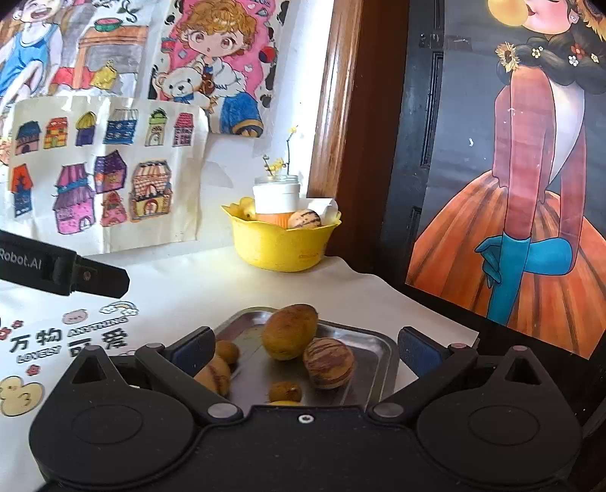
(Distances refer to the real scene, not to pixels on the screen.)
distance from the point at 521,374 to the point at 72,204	0.519 m
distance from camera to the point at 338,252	0.639 m
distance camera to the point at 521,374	0.066 m
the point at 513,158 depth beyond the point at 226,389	0.254 m
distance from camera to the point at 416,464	0.039 m
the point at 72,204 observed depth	0.323 m
